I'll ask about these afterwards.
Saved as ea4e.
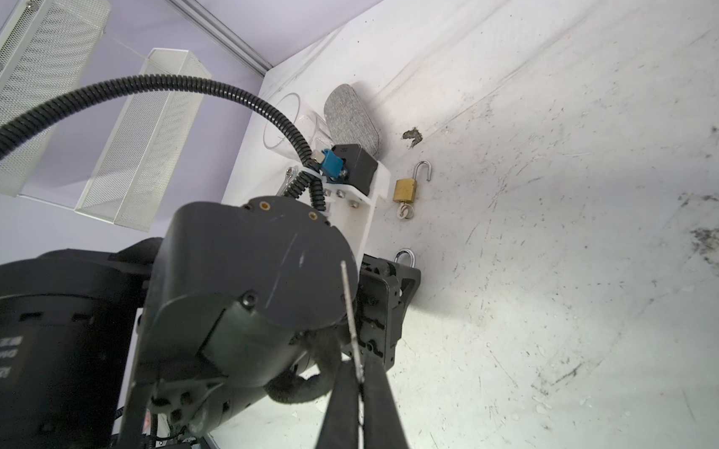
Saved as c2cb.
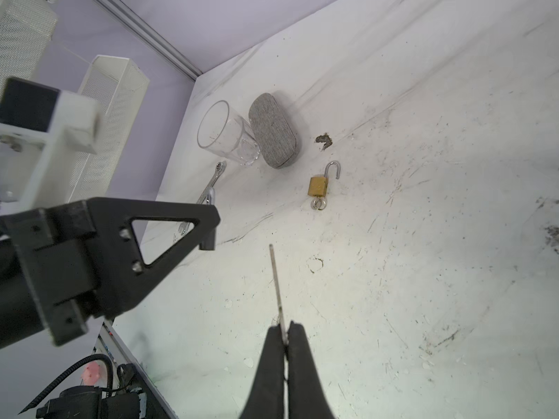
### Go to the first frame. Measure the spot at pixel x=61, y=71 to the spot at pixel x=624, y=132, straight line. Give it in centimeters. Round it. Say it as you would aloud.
seventy-three centimetres

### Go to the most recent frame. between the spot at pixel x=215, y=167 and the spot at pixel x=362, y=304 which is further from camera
the spot at pixel x=215, y=167

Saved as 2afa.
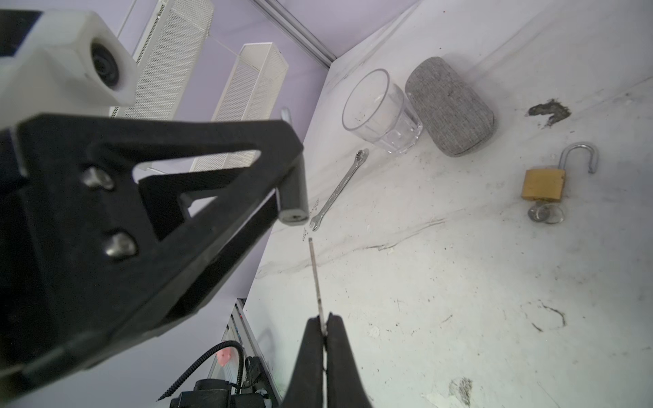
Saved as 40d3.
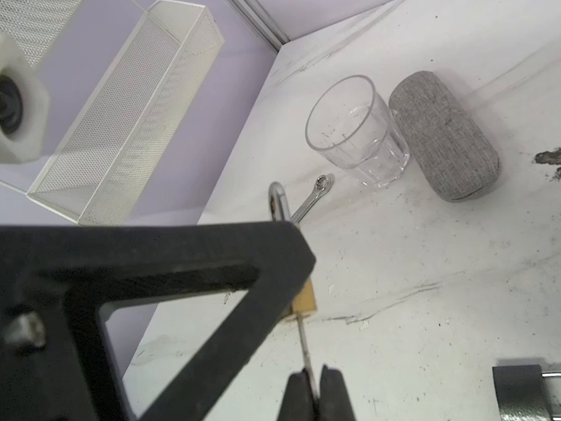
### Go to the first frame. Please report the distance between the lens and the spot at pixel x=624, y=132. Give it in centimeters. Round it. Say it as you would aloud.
twenty-one centimetres

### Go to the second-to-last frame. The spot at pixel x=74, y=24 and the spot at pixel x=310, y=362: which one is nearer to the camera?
the spot at pixel x=310, y=362

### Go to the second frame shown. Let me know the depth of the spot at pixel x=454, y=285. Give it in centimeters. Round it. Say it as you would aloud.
twenty-one centimetres

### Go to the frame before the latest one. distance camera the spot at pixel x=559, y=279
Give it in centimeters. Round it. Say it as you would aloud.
seventeen centimetres

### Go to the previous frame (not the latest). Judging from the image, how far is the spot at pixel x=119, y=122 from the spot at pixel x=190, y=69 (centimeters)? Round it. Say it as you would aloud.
forty-eight centimetres

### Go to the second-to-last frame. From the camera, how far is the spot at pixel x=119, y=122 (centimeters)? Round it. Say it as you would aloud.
seven centimetres

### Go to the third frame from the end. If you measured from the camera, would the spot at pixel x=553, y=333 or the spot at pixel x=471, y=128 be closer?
the spot at pixel x=553, y=333

